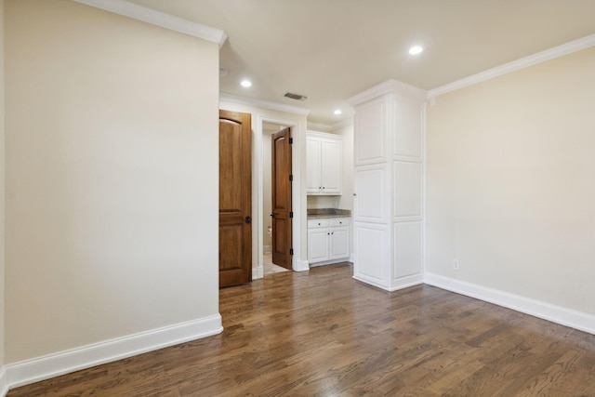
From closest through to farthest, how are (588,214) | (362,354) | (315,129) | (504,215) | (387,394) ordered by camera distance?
(387,394)
(362,354)
(588,214)
(504,215)
(315,129)

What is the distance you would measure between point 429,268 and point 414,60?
9.04 ft

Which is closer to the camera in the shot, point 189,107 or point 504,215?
point 189,107

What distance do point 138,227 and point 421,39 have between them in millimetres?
3012

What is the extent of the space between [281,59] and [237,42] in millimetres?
510

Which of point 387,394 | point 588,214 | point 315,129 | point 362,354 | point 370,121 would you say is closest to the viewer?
point 387,394

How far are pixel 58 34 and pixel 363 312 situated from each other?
352cm

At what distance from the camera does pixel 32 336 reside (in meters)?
1.80

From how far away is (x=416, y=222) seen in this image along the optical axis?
12.5ft

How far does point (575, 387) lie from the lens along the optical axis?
1750 millimetres

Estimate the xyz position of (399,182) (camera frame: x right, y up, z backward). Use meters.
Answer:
(1.38, 0.21, -3.62)

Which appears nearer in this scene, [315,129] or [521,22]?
[521,22]

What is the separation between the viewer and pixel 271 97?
401 centimetres

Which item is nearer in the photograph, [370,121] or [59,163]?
[59,163]

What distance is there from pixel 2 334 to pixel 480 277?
4.43m

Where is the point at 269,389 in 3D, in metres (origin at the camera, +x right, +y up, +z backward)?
(-0.18, -1.22, -1.71)

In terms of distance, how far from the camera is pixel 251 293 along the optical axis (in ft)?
11.4

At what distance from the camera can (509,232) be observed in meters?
3.02

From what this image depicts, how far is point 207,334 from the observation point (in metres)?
2.38

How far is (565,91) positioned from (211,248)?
3744 mm

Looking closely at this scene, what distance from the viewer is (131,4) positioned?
6.68ft

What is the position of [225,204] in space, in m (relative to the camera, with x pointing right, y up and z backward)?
(-0.99, -0.08, -3.66)

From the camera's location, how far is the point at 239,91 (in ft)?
12.4
